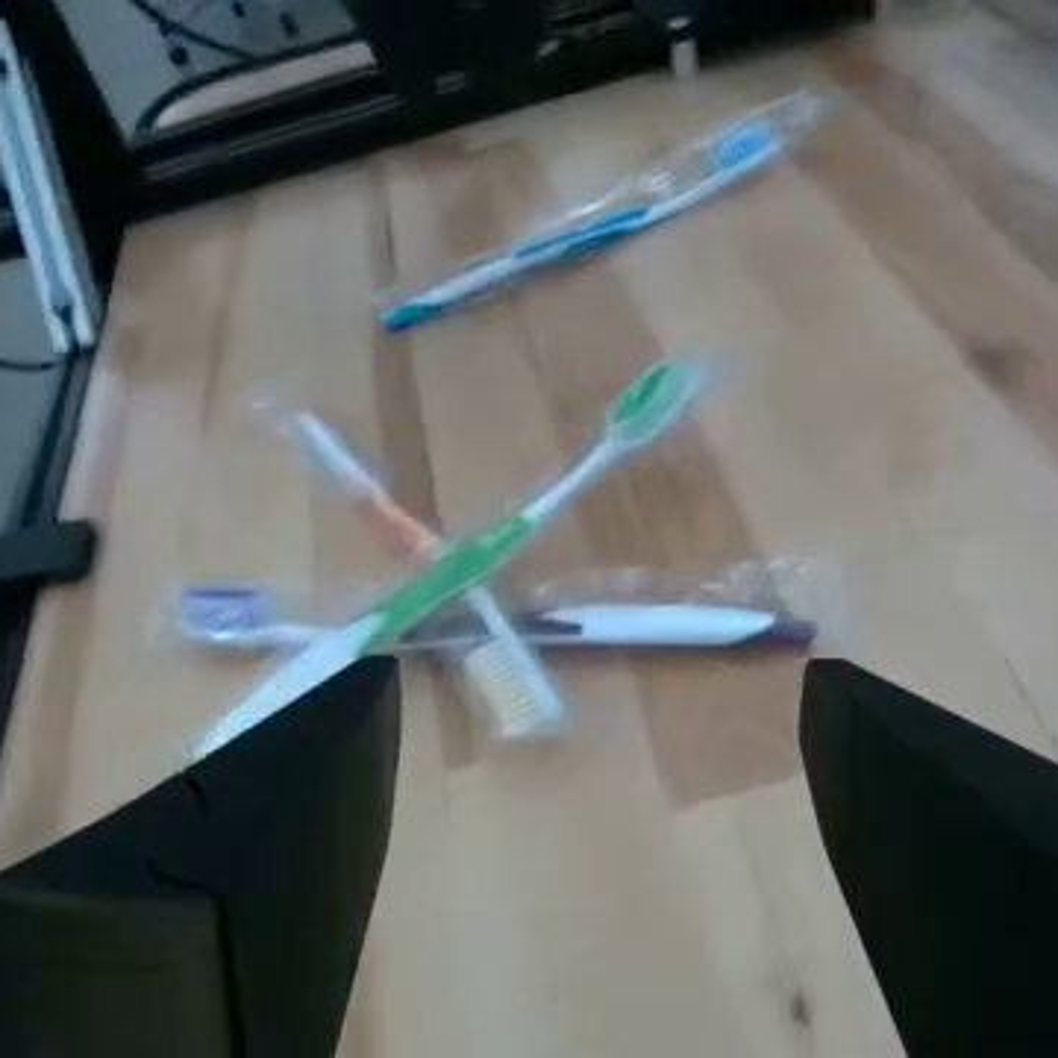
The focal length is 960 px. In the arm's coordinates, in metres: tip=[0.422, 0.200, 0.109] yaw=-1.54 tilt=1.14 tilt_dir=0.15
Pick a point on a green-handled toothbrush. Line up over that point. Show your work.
Green-handled toothbrush: at (650, 401)
Going straight down, the gripper lands at: (711, 1030)
Offset right in the image ≈ 0.008 m (as if seen from straight overhead; perspective puts the point's pixel left of the landing spot)
Offset up in the image ≈ 0.153 m
Image right, in the arm's axes = (cos(yaw), sin(yaw)) = (cos(-1.54), sin(-1.54)) = (0.031, -1.000)
Image up, in the arm's axes = (-sin(yaw), cos(yaw)) = (1.000, 0.031)
Move = offset right × image right + offset up × image up = 0.008 × (0.031, -1.000) + 0.153 × (1.000, 0.031) = (0.153, -0.003) m
Goal = tip + move = (0.422, 0.200) + (0.153, -0.003) = (0.575, 0.197) m
Distance to move = √(0.153² + (-0.003)²) = 0.153 m
Lined up before the move (within 0.02 m)? 0.153 ≥ 0.02, so no
